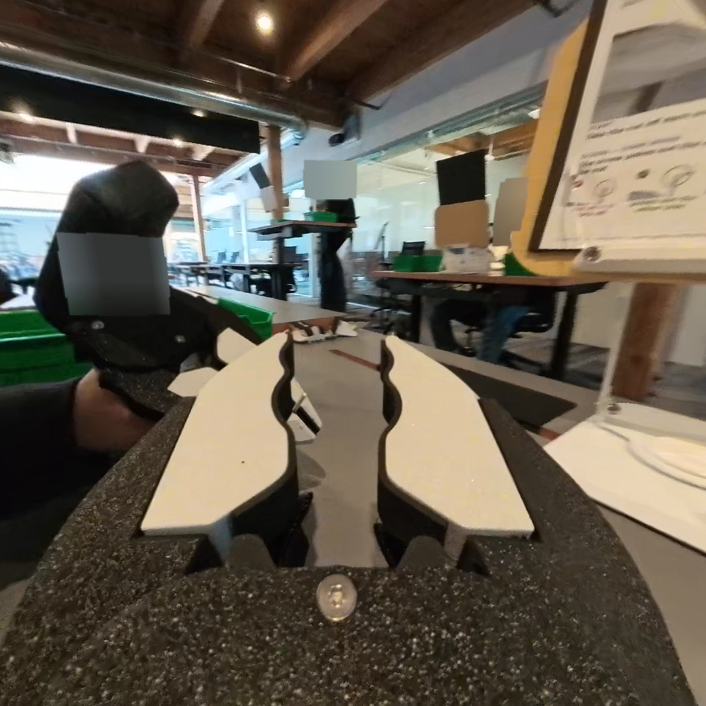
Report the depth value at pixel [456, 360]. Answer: Approximately 22.8 in
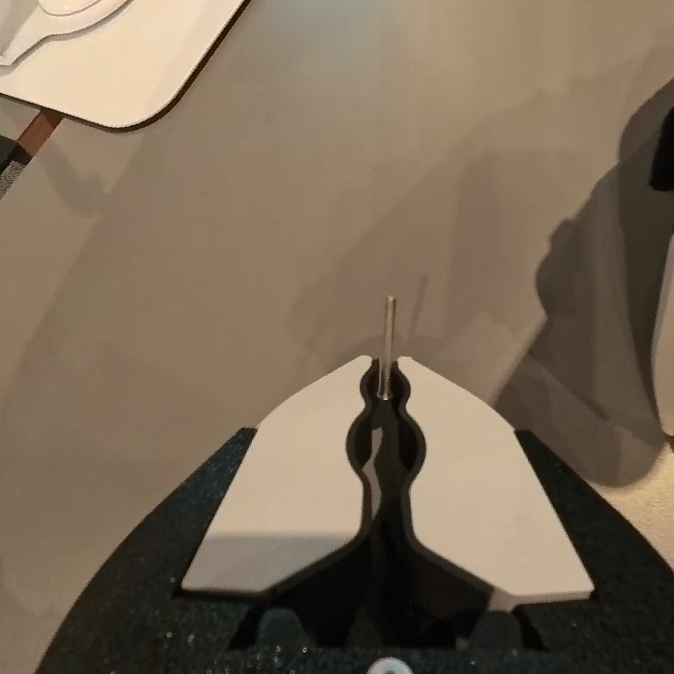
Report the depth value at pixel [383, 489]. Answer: Approximately 5.2 in
